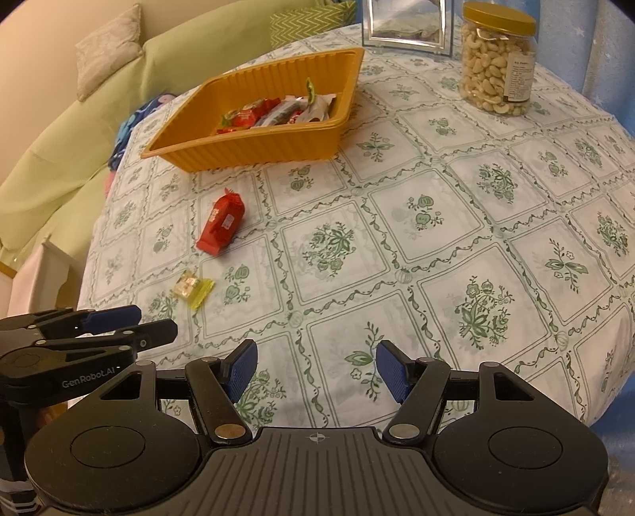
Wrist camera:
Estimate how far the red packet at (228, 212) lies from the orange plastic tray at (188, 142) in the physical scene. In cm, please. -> about 11.2 centimeters
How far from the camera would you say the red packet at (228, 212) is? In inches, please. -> about 10.5 inches
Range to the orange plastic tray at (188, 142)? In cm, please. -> about 28.9 centimeters
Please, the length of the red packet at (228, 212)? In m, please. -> about 0.063 meters
